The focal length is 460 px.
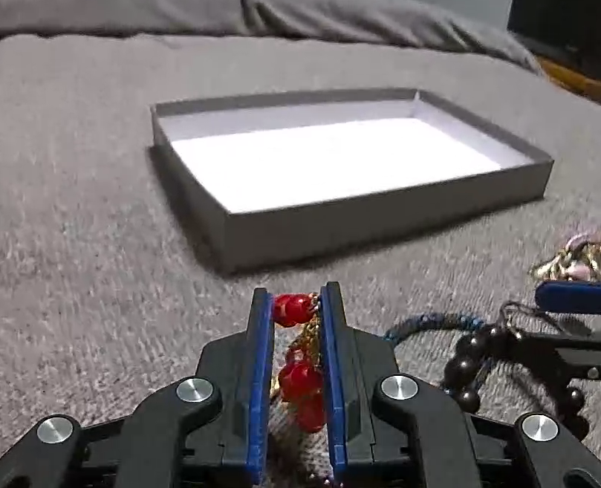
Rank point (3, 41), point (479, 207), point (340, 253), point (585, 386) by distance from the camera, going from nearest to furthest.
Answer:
point (585, 386)
point (340, 253)
point (479, 207)
point (3, 41)

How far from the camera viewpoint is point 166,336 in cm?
19.6

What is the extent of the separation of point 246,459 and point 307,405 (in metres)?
0.061

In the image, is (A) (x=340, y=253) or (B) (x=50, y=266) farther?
(A) (x=340, y=253)

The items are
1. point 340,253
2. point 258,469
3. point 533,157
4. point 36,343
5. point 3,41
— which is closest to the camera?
point 258,469

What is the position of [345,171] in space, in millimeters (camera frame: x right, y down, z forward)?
(36, -57, 359)

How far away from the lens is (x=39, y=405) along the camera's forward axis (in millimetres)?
149

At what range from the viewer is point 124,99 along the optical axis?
44.8 cm

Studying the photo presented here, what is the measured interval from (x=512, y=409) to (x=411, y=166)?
245 mm

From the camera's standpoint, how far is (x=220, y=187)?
317 mm

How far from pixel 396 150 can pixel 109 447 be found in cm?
37.9

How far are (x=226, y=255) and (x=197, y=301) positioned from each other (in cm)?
2.8

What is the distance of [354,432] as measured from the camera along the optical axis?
0.241ft

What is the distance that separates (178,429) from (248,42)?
0.764m

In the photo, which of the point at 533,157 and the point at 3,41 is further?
the point at 3,41

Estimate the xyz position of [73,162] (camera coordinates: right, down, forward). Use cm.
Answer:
(-17.6, -5.9, 32.0)

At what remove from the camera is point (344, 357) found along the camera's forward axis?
3.62 inches

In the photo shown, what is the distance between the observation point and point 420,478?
2.34 inches

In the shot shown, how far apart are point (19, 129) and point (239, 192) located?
23.1 cm

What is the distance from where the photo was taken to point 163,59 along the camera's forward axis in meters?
0.600

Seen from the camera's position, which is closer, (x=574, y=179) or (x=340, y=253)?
(x=340, y=253)

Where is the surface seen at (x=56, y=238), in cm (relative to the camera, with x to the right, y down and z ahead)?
(-14.4, 0.0, 24.3)

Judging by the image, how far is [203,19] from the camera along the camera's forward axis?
2.453ft
